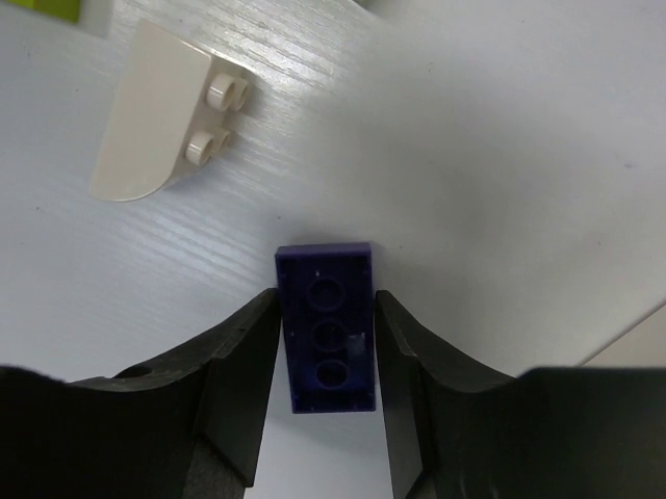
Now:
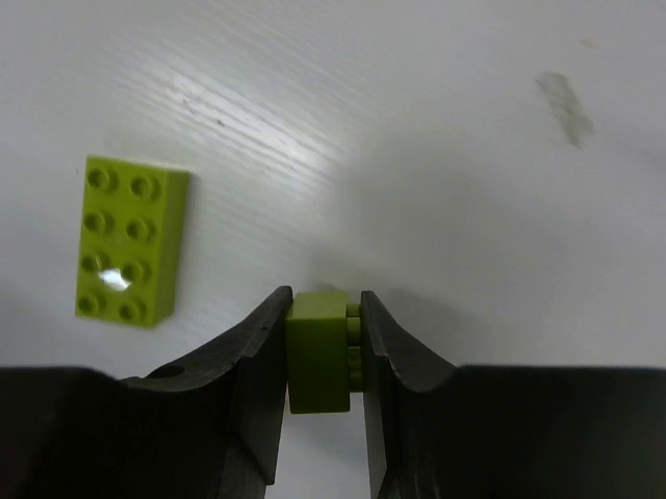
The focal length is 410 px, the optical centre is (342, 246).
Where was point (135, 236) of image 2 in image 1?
out of view
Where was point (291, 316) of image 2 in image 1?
on the gripper
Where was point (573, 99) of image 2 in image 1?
out of view
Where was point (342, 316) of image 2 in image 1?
moved
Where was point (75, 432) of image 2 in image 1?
on the gripper
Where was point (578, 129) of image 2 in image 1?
out of view
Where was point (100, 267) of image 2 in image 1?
out of view
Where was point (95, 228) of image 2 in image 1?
out of view
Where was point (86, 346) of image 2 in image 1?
out of view
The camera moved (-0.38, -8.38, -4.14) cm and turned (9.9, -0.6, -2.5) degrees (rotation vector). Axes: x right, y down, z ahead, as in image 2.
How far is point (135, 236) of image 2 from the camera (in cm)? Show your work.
In image 1: out of view, so can't triangulate
Depth by eye: about 15.3 cm
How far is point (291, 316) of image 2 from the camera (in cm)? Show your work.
In image 1: it moves with the camera, so can't triangulate
Depth by eye: about 12.1 cm
